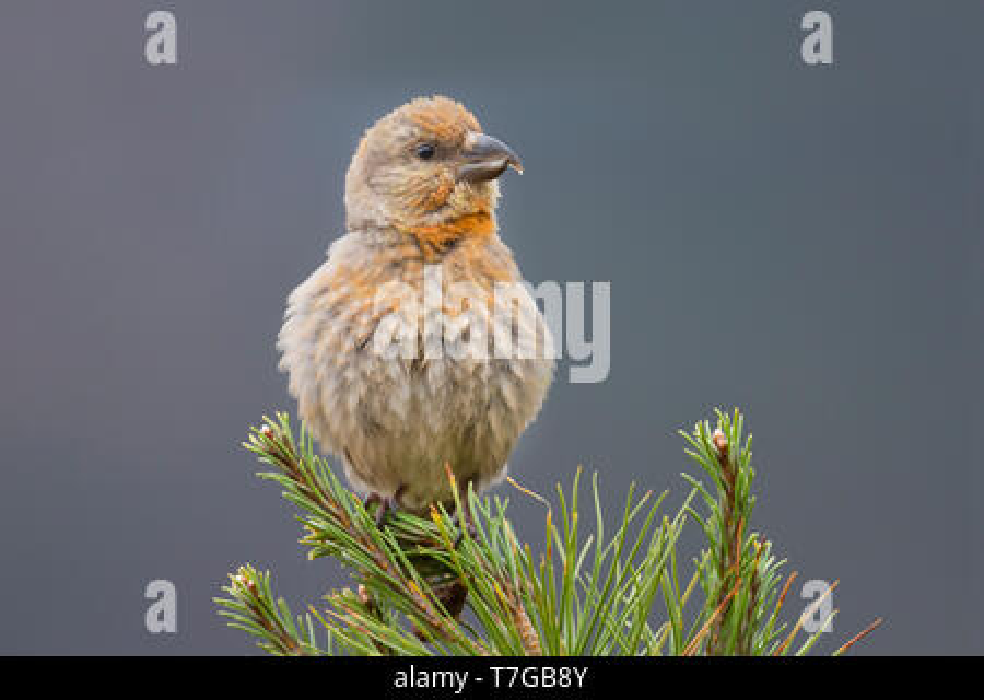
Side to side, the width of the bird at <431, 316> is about 71 millimeters.
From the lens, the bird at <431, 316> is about 435 millimeters away.
